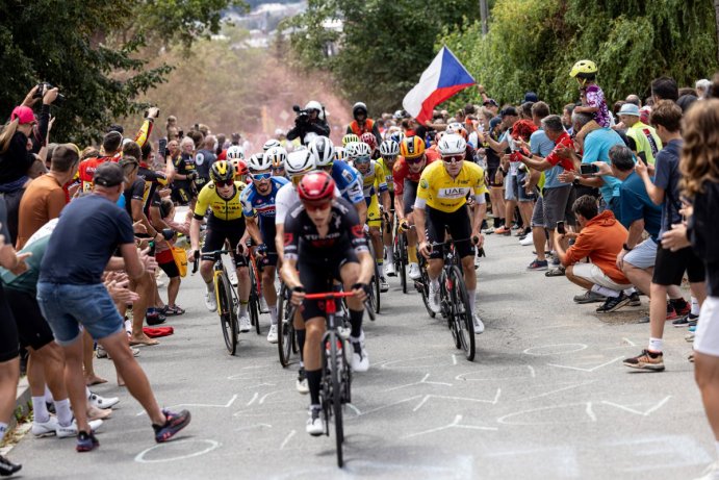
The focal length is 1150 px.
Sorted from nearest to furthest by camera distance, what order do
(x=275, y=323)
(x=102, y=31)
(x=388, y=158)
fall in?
(x=275, y=323) → (x=388, y=158) → (x=102, y=31)

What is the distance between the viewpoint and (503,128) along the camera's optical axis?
1969 cm

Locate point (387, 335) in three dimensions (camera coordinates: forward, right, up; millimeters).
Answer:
(12219, 298, -1016)

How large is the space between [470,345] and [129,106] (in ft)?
56.2

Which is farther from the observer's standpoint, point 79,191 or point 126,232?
point 79,191

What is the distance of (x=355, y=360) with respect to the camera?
895cm

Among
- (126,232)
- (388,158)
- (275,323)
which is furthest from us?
(388,158)

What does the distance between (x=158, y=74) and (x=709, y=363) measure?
22104 millimetres

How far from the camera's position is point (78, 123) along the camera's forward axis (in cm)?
2386

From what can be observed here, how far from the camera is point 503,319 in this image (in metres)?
12.6

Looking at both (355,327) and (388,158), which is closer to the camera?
(355,327)

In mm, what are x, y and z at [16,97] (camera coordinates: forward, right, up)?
(20125, -6003, 2492)

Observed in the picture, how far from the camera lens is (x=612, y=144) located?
1302 cm

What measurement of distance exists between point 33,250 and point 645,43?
15608 millimetres

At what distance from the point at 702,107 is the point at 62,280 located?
4.44 metres

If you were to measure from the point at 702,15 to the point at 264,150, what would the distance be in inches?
451

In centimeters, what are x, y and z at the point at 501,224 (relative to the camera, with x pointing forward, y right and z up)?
(2152, 264, 29)

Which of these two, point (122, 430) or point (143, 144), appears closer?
point (122, 430)

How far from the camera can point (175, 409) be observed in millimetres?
9625

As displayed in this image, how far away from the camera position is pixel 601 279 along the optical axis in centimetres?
1215

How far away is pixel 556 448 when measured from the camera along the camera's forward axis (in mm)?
7438

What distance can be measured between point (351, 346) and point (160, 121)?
6722 cm

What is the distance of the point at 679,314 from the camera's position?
37.2 ft
